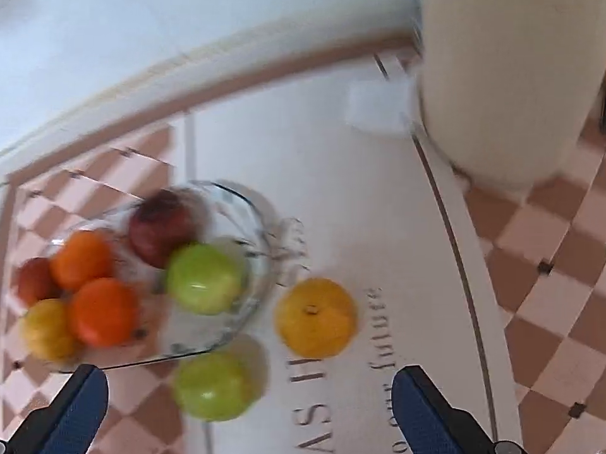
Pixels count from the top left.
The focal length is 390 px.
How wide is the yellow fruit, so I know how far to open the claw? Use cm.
Edge to edge, the yellow fruit spans 5.7 cm.
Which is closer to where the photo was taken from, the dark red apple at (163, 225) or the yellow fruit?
The dark red apple at (163, 225) and the yellow fruit differ in depth, and the closer of them is the yellow fruit.
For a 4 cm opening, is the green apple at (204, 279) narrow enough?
No.
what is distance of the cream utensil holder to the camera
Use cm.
Relative to the camera, the cream utensil holder sits at a depth of 18.7 cm.
